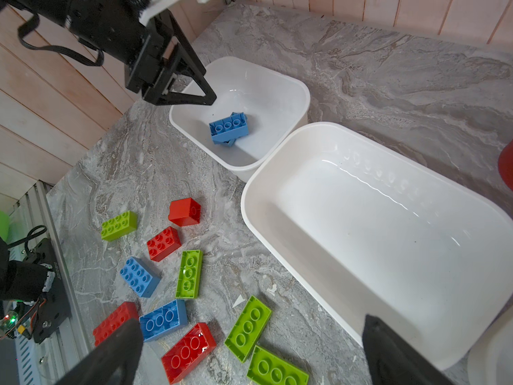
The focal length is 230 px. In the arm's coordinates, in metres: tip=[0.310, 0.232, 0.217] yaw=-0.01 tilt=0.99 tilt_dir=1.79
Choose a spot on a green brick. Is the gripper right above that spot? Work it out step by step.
Green brick: at (281, 377)
Spot straight below the gripper: (314, 331)
Error right in the picture ≈ -0.040 m
Error up in the picture ≈ -0.040 m
Picture right, in the arm's axes = (cos(yaw), sin(yaw)) = (cos(-0.01), sin(-0.01)) = (1.000, -0.010)
Picture up, in the arm's axes = (-sin(yaw), cos(yaw)) = (0.010, 1.000)
Move = error right × picture right + error up × picture up = -0.040 × (1.000, -0.010) + (-0.040) × (0.010, 1.000) = (-0.040, -0.040) m
Target = tip + move = (0.310, 0.232) + (-0.040, -0.040) = (0.270, 0.192) m
Length of the move = √((-0.040)² + (-0.040)²) = 0.057 m
Lined up (within 0.02 m)? 0.057 ≥ 0.02, so no
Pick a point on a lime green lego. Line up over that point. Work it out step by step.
Lime green lego: at (190, 261)
Spot straight below the gripper: (314, 331)
Error right in the picture ≈ -0.177 m
Error up in the picture ≈ 0.089 m
Picture right, in the arm's axes = (cos(yaw), sin(yaw)) = (cos(-0.01), sin(-0.01)) = (1.000, -0.010)
Picture up, in the arm's axes = (-sin(yaw), cos(yaw)) = (0.010, 1.000)
Move = error right × picture right + error up × picture up = -0.177 × (1.000, -0.010) + 0.089 × (0.010, 1.000) = (-0.176, 0.091) m
Target = tip + move = (0.310, 0.232) + (-0.176, 0.091) = (0.134, 0.323) m
Length of the move = √((-0.176)² + 0.091²) = 0.198 m
Lined up before the move (within 0.02 m)? 0.198 ≥ 0.02, so no
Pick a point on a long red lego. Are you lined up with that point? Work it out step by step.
Long red lego: at (197, 343)
Spot straight below the gripper: (314, 331)
Error right in the picture ≈ -0.148 m
Error up in the picture ≈ -0.012 m
Picture right, in the arm's axes = (cos(yaw), sin(yaw)) = (cos(-0.01), sin(-0.01)) = (1.000, -0.010)
Picture up, in the arm's axes = (-sin(yaw), cos(yaw)) = (0.010, 1.000)
Move = error right × picture right + error up × picture up = -0.148 × (1.000, -0.010) + (-0.012) × (0.010, 1.000) = (-0.148, -0.011) m
Target = tip + move = (0.310, 0.232) + (-0.148, -0.011) = (0.162, 0.221) m
Length of the move = √((-0.148)² + (-0.011)²) = 0.148 m
Lined up (within 0.02 m)? 0.148 ≥ 0.02, so no
